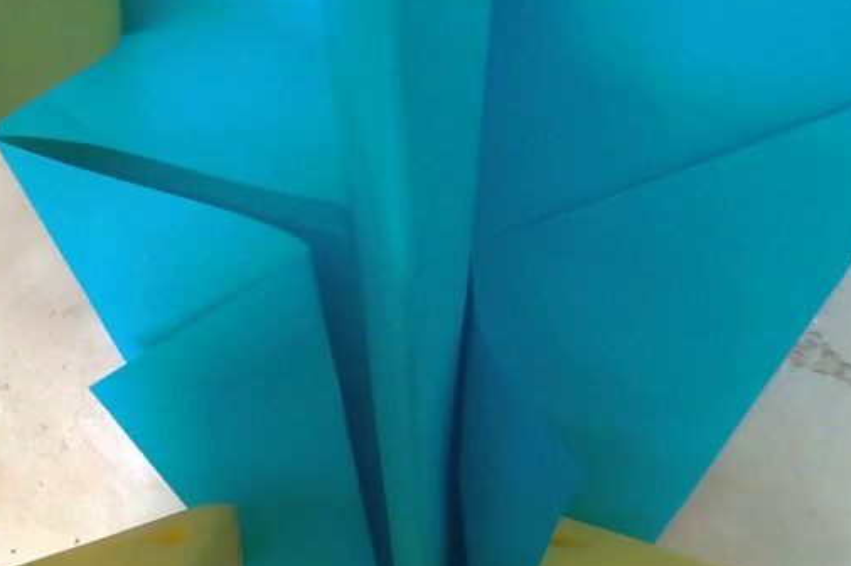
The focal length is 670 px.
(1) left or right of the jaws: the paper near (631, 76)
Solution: right
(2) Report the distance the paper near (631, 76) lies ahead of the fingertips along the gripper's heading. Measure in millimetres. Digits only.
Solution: 9
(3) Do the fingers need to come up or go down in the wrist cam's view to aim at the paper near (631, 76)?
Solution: up
